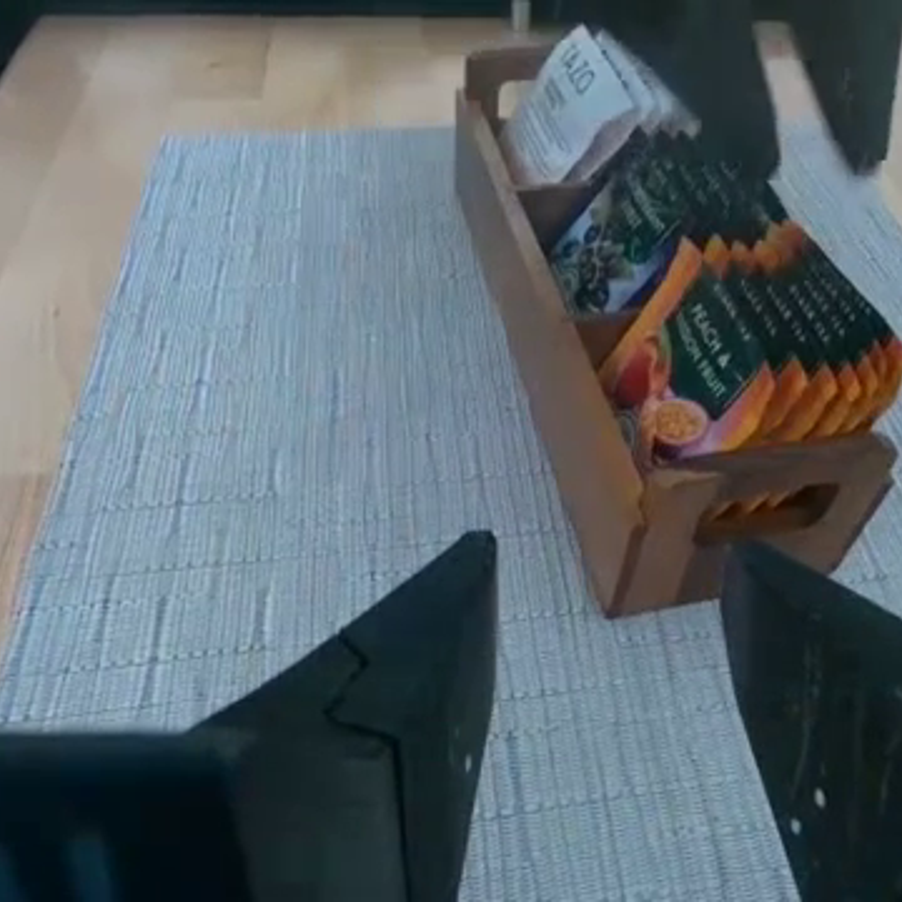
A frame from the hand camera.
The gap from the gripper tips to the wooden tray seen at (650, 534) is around 10.9 cm.
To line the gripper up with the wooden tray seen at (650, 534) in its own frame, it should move 1.8 cm right and 4.2 cm down.
